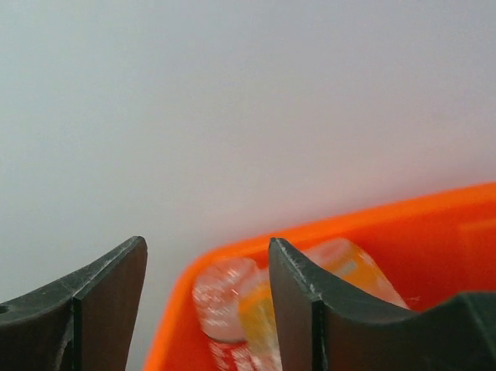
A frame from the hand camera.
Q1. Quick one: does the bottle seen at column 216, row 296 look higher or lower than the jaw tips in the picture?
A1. lower

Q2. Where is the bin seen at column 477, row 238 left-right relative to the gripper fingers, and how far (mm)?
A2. 195mm right

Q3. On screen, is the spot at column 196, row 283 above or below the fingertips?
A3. below

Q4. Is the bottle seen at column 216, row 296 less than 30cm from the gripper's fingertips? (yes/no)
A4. yes

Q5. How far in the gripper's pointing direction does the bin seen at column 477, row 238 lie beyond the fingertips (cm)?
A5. roughly 6.8cm

